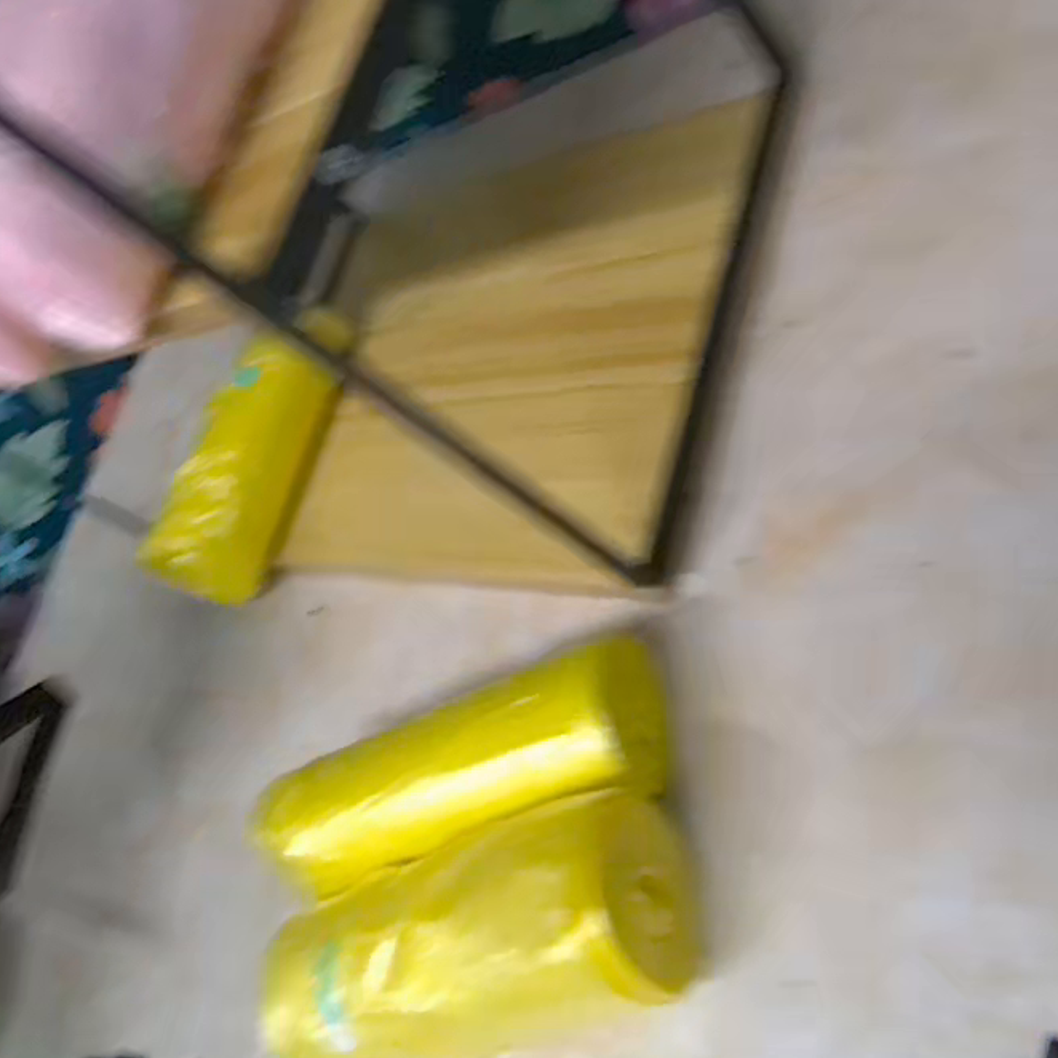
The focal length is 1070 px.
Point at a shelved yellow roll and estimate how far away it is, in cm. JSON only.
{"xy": [227, 513], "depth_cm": 48.5}
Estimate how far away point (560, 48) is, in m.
0.582
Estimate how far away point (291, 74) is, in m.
0.279
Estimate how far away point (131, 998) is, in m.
0.460
